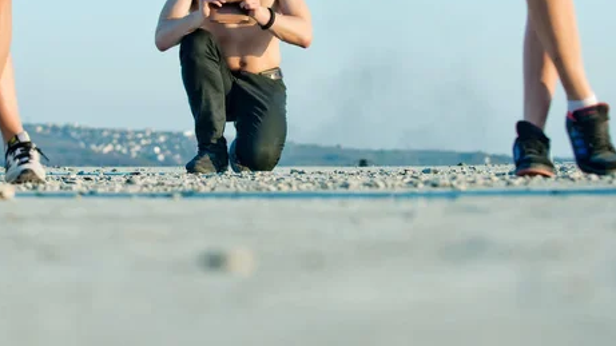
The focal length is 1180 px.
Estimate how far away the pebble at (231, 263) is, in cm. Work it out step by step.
Opposite edges: (199, 261), (255, 261)
Real size ~ 10.4 cm
Size in pixels = 255 - 199 = 56 px
Distance from the camera = focal length * real size / size in pixels = 1180 * 10.4 / 56 = 219.1 cm
